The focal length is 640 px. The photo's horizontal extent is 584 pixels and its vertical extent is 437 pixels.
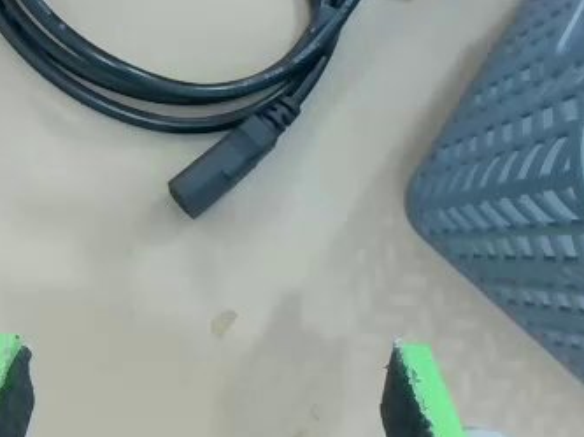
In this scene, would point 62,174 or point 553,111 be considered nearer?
point 553,111

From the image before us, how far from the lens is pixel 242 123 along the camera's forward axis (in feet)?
0.798

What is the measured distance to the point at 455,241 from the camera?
0.262 meters

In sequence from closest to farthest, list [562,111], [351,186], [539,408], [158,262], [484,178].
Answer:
[562,111], [484,178], [158,262], [351,186], [539,408]

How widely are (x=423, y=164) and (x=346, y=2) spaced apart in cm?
7.9

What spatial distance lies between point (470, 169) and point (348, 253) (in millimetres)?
67

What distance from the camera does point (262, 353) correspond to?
10.17 inches

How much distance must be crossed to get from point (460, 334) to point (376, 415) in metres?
0.054

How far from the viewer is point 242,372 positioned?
0.255 metres

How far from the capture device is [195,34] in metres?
0.258

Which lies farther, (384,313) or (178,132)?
(384,313)

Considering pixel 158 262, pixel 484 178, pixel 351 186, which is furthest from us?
pixel 351 186

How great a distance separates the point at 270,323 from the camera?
260 millimetres

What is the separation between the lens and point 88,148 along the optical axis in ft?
0.796

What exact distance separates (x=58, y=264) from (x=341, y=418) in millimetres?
134

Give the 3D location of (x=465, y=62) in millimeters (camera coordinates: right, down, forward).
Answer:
(85, -75, 296)

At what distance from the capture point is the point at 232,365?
10.02 inches

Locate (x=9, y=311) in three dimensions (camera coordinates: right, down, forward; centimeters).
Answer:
(-10.9, 3.7, 23.0)

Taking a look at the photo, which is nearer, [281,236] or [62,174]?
[62,174]

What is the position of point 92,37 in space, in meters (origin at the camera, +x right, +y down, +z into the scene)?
(-0.082, -0.073, 0.245)

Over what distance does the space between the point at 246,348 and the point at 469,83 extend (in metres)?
0.161

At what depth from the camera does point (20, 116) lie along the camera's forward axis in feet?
0.771

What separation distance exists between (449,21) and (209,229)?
15.4cm
